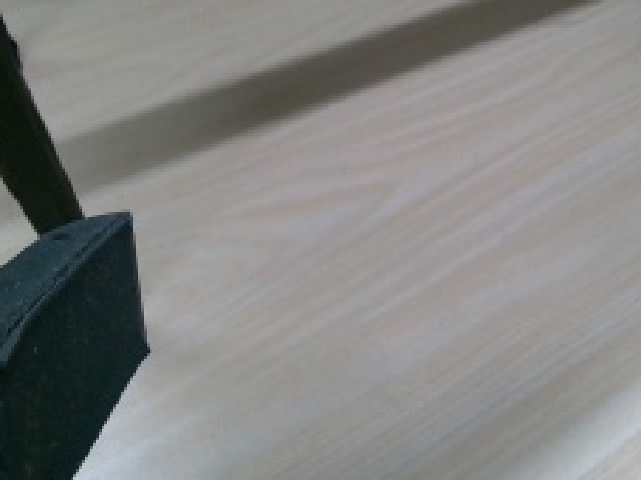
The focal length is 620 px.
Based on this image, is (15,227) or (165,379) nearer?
(165,379)

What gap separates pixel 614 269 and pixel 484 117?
10.0cm

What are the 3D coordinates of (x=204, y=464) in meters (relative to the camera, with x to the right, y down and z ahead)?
(-0.035, 0.069, 0.193)

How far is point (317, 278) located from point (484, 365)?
6.9 centimetres

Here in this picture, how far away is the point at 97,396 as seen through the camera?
0.275 ft

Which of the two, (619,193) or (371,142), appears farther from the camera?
(371,142)

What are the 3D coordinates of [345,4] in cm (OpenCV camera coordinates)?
(1.6, -14.4, 36.7)

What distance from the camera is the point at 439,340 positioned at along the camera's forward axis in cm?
21.6

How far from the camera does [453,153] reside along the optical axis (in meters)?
0.277

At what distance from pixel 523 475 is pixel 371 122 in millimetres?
172

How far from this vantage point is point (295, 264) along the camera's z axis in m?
0.240

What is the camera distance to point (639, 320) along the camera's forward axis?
0.217 metres

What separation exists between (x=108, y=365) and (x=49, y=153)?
101mm

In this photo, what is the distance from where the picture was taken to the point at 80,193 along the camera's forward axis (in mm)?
269

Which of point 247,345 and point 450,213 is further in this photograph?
point 450,213

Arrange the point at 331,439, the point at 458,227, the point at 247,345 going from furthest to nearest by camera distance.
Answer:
1. the point at 458,227
2. the point at 247,345
3. the point at 331,439

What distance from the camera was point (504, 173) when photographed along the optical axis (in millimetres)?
267

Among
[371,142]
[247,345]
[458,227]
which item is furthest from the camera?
[371,142]

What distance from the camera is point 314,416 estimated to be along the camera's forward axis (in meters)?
0.201

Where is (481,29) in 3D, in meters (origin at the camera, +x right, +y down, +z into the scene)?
(0.094, -0.122, 0.345)

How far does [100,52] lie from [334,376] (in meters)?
0.236

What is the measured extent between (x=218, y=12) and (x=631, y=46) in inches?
9.45

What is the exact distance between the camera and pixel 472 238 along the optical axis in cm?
24.5
